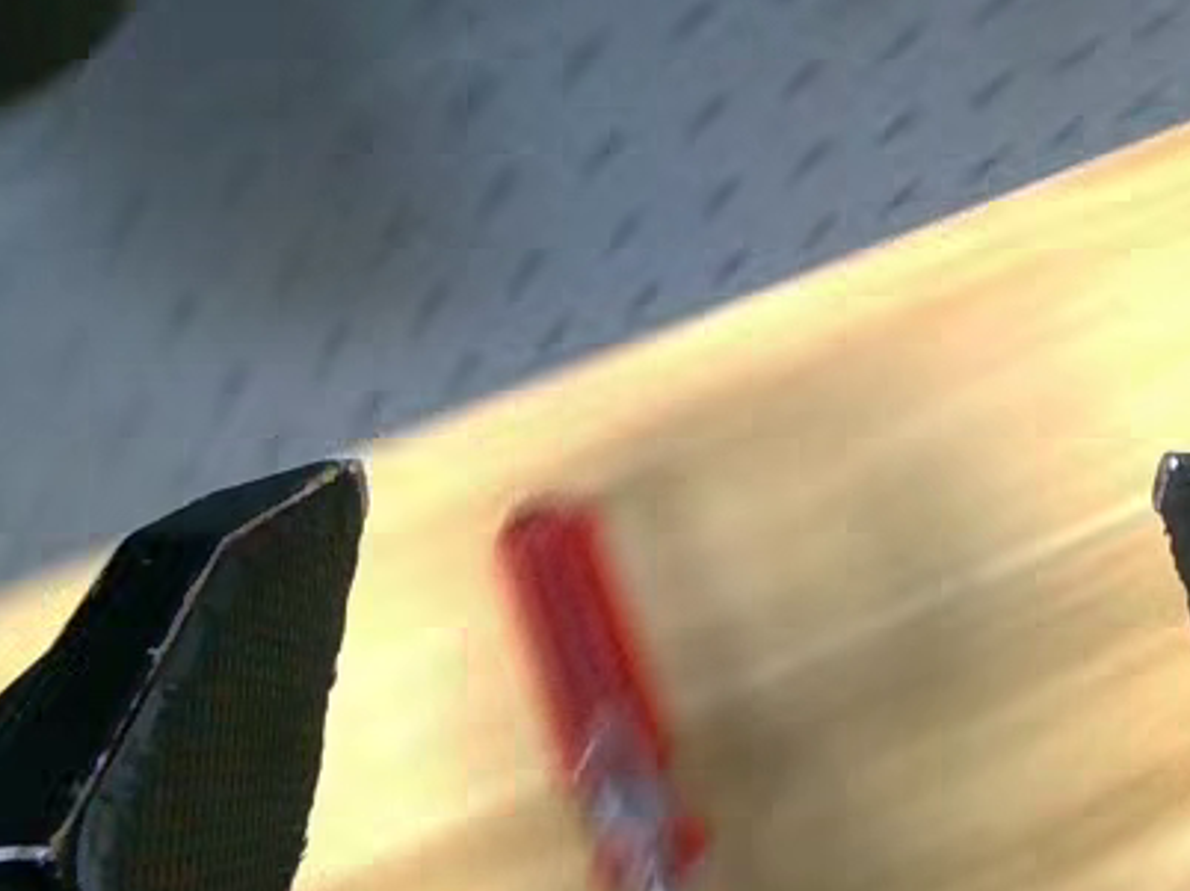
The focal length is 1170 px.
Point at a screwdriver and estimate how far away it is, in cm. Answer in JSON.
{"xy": [587, 670], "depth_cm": 23.7}
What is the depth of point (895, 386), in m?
0.29
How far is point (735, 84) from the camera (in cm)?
25.3
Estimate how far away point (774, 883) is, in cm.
21.7
